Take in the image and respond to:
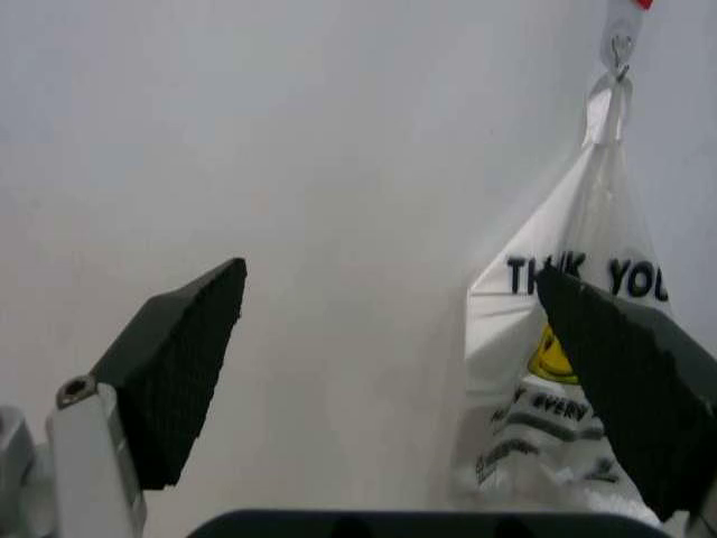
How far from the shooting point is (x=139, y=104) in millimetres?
376

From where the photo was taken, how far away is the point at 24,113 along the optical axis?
0.370 m

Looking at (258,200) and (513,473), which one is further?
(513,473)

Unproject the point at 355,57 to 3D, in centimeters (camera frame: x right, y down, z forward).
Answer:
(-0.1, -17.0, 38.3)

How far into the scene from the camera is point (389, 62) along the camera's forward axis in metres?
0.386

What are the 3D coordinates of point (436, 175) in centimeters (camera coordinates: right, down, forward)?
(9.1, -8.3, 41.8)

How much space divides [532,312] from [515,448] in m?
0.172

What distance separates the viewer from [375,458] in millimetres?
497

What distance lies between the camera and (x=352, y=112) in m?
0.395

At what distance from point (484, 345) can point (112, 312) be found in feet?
1.430

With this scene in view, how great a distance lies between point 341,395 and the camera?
1.546 ft

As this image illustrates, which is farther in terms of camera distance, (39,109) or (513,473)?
(513,473)

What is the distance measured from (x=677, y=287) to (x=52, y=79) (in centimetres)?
75.9

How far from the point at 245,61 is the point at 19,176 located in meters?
0.260

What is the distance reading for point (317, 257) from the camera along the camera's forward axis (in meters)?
0.428

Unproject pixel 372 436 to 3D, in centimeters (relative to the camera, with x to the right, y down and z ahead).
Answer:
(2.1, 16.6, 48.9)

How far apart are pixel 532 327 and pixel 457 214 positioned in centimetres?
13.4

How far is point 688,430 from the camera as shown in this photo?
0.234 feet

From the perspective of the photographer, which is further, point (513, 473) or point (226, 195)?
point (513, 473)

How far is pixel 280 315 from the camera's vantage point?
441 millimetres

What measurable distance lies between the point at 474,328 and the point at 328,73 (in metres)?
0.268
